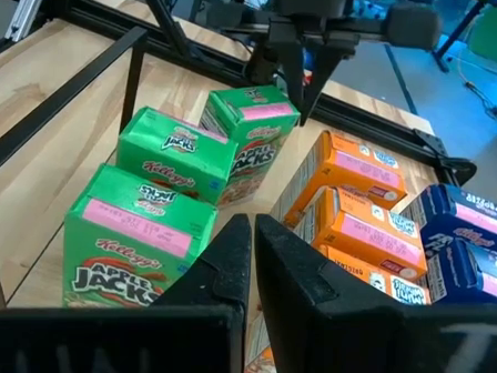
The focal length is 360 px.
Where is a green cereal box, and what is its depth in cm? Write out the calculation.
Location: (173, 152)
Edges: (122, 133), (227, 174)
Span in the image = sqrt((227 - 122)**2 + (174 - 133)**2) = 113 px
Actual span ~ 7.1 cm
Distance from the camera = focal length * actual span / span in the image = 360 * 7.1 / 113 = 22.6 cm
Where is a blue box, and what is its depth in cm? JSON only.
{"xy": [454, 214], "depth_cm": 28.0}
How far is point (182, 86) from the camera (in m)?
0.588
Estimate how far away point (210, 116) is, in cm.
30.5
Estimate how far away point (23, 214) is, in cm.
34.5
